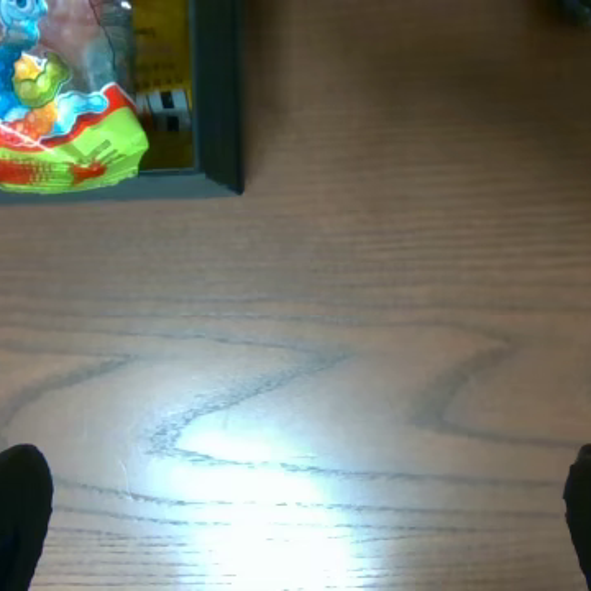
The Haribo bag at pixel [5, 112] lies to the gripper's left.
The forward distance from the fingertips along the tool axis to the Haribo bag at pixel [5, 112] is 11.4 cm.
